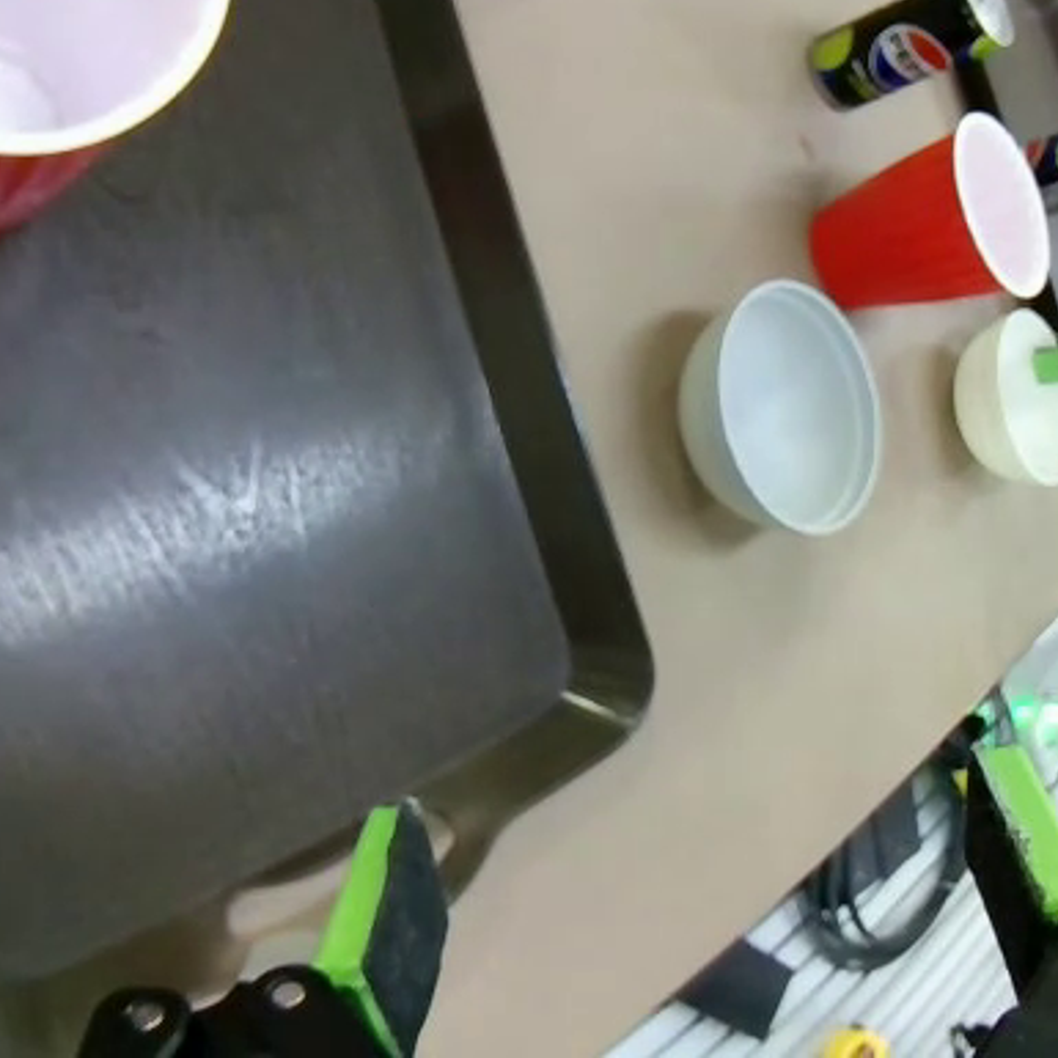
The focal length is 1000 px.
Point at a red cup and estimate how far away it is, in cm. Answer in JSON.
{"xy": [949, 221], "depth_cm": 44.9}
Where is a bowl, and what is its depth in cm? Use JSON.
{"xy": [779, 399], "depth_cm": 47.4}
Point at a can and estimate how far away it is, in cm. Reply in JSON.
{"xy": [949, 20], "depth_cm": 50.9}
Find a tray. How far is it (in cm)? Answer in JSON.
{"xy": [199, 529], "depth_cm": 29.7}
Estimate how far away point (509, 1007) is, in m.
0.345
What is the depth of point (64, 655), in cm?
25.7
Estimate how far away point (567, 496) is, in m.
0.379
